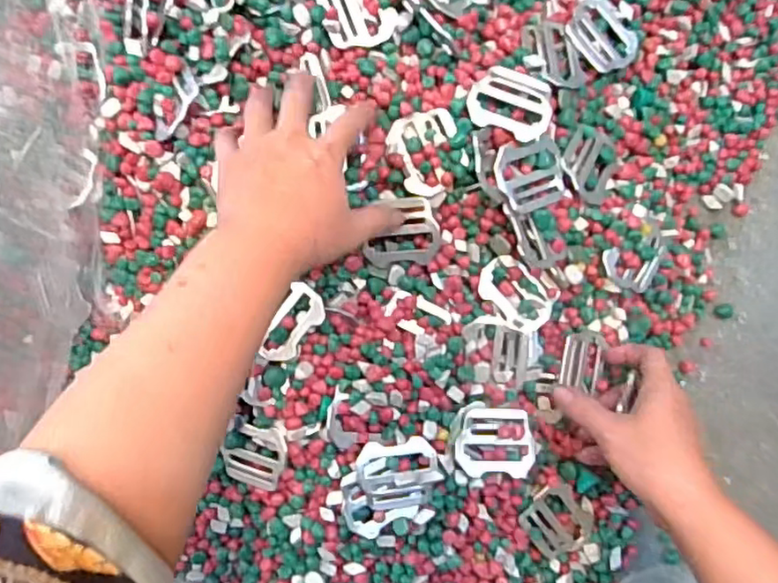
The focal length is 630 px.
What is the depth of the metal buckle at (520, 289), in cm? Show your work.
Endpoints: (485, 265), (545, 324)
True size ≈ 6.1 cm
Apparent size = √((545 − 485)² + (324 − 265)²) = 84 px
Depth = focal length × true size ÷ apparent size = 630 × 6.1 ÷ 84 = 45.8 cm
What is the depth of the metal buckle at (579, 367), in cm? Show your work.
Endpoints: (587, 331), (587, 394)
True size ≈ 4.8 cm
Apparent size = 394 − 331 = 63 px
Depth = focal length × true size ÷ apparent size = 630 × 4.8 ÷ 63 = 48.0 cm
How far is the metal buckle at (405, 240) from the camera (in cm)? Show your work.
Endpoints: (362, 248), (439, 248)
True size ≈ 5.6 cm
Apparent size = 439 − 362 = 77 px
Depth = focal length × true size ÷ apparent size = 630 × 5.6 ÷ 77 = 45.8 cm
